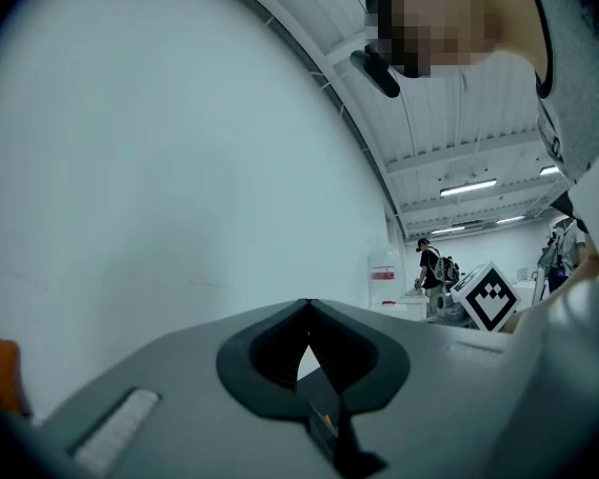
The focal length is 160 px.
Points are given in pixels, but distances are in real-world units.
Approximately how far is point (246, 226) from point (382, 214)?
2.28m

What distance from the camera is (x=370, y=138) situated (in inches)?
62.57

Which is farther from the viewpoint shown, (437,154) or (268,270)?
(437,154)

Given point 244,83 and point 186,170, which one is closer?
point 186,170

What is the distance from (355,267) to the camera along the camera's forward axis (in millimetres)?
1042

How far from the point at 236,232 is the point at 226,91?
0.52 metres

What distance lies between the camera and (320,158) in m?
0.88

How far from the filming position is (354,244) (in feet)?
3.55

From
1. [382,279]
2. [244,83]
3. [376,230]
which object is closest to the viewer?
[244,83]

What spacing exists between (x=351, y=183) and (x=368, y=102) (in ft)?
3.54

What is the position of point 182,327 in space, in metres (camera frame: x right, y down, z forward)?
(-0.252, 0.195, 0.282)

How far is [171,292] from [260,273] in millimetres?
242

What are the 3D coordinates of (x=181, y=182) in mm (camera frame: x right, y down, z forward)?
(-282, -130, 316)

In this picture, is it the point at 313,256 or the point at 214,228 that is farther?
the point at 313,256

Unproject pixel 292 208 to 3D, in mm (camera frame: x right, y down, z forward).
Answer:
(-29, -120, 617)

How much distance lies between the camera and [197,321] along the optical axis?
310 millimetres

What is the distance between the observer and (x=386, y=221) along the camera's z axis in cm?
370.0

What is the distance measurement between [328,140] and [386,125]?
1.22 meters

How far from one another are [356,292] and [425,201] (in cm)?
363.1

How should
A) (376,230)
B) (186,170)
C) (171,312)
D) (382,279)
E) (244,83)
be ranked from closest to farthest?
1. (171,312)
2. (186,170)
3. (244,83)
4. (382,279)
5. (376,230)

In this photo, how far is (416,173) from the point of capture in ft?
7.50

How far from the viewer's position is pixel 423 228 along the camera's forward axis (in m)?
4.35

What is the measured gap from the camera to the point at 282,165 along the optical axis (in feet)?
1.98
